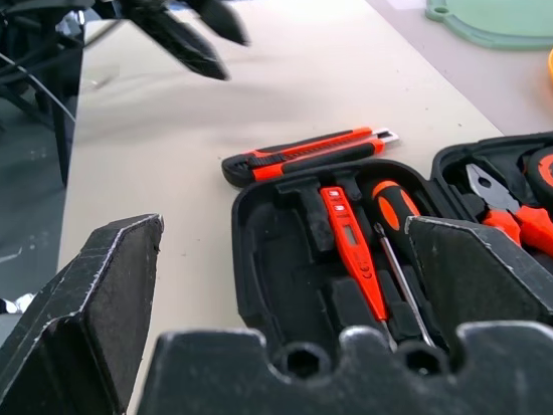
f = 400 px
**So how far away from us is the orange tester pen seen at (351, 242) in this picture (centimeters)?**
25.9

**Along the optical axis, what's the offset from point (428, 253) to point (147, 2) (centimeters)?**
22.0

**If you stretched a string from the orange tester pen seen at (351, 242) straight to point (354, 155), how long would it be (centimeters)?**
10.6

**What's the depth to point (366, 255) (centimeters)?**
25.3

